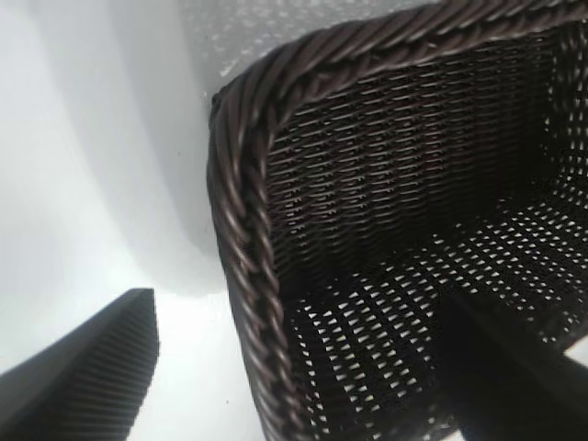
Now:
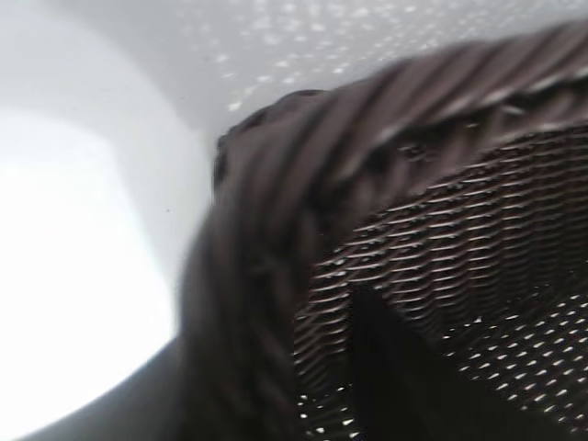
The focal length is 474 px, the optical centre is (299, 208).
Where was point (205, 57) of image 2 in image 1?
[203, 36]
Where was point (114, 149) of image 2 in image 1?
[139, 104]
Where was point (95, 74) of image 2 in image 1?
[126, 49]
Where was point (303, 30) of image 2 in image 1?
[272, 16]
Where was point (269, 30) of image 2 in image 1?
[247, 16]
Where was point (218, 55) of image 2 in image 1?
[213, 35]
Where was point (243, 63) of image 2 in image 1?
[230, 41]
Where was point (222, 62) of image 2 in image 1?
[215, 40]
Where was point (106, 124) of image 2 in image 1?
[134, 86]
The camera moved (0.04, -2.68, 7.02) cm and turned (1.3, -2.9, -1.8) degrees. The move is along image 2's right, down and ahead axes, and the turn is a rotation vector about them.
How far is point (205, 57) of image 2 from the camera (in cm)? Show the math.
Match in image 1: (203, 36)
Lens distortion: small
Without the rotation = (203, 36) rotated by (-1.3, 2.9, 1.8) degrees = (234, 47)
Shift in x = 234 - 205 = 29 px
Pixels from centre = 234 - 299 = -65 px
Depth = (focal length * move right - pixels from centre * move ahead) / shift = (474 * 0.04 - (-65) * 7.02) / 29 = (18.96 - (-456.3)) / 29 = 475.26 / 29 = 16.4 cm
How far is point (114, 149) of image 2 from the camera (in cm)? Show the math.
Match in image 1: (139, 104)
Lens distortion: small
Without the rotation = (139, 104) rotated by (-1.3, 2.9, 1.8) degrees = (169, 112)
Shift in x = 169 - 114 = 55 px
Pixels from centre = 169 - 299 = -130 px
Depth = (focal length * move right - pixels from centre * move ahead) / shift = (474 * 0.04 - (-130) * 7.02) / 55 = (18.96 - (-912.6)) / 55 = 931.56 / 55 = 16.9 cm
